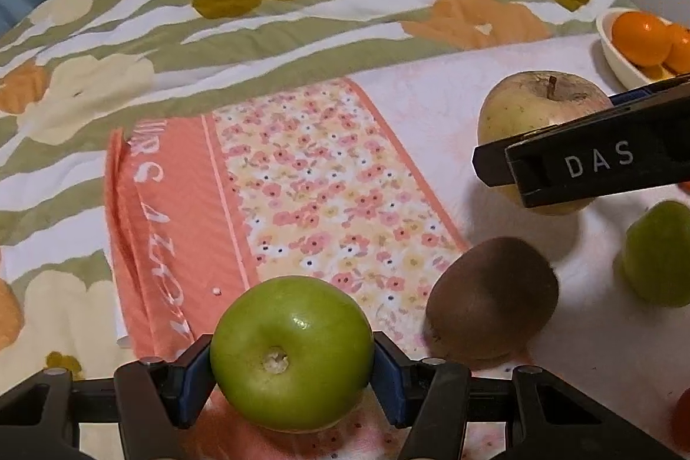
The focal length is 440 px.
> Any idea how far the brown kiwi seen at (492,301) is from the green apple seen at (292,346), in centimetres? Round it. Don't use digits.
nine centimetres
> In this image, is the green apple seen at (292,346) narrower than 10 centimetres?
yep
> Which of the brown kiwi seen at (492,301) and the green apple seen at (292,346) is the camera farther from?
the brown kiwi
